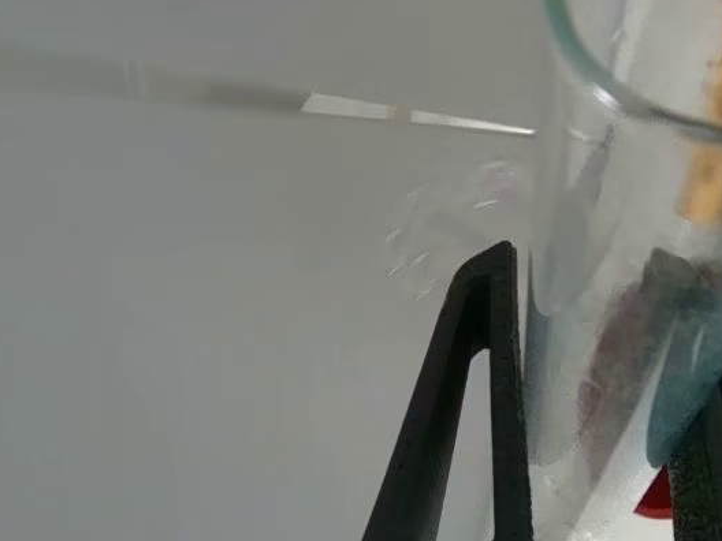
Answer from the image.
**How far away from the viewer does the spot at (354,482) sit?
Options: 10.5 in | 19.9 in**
19.9 in

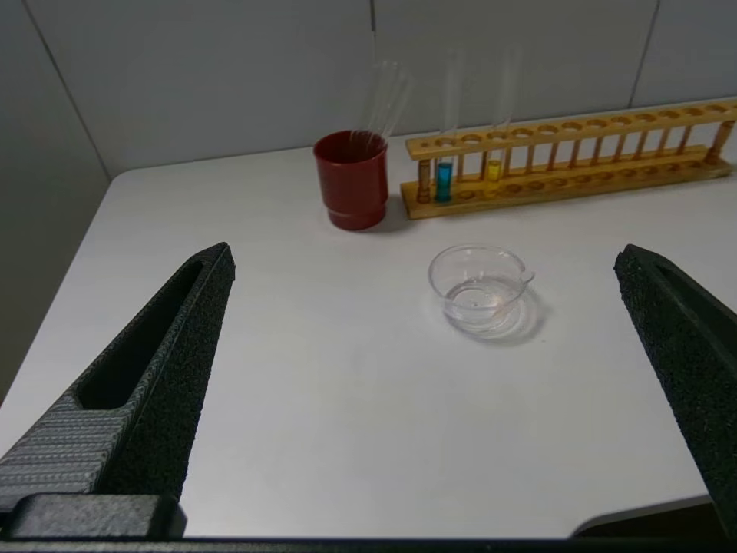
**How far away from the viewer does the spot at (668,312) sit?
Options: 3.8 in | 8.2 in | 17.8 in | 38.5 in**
3.8 in

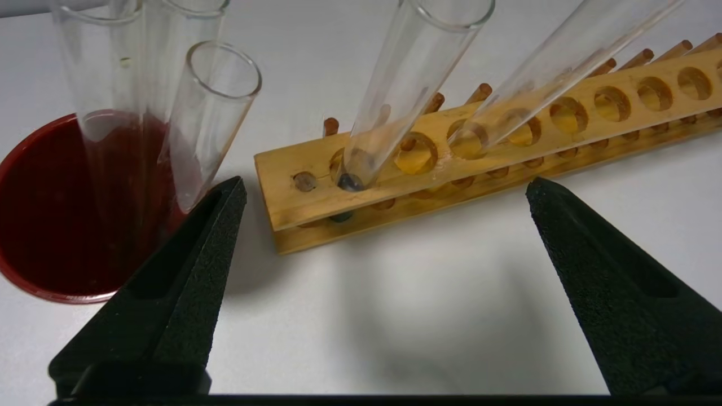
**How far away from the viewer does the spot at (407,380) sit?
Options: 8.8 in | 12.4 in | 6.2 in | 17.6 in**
8.8 in

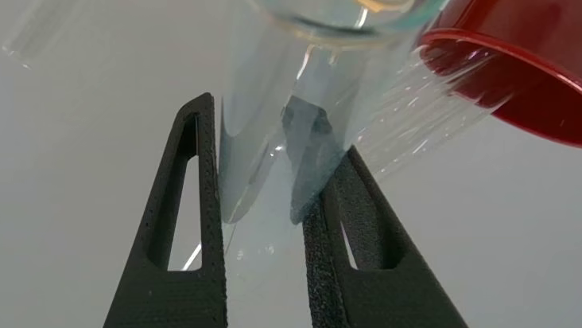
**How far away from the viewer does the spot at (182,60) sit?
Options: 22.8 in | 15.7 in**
15.7 in

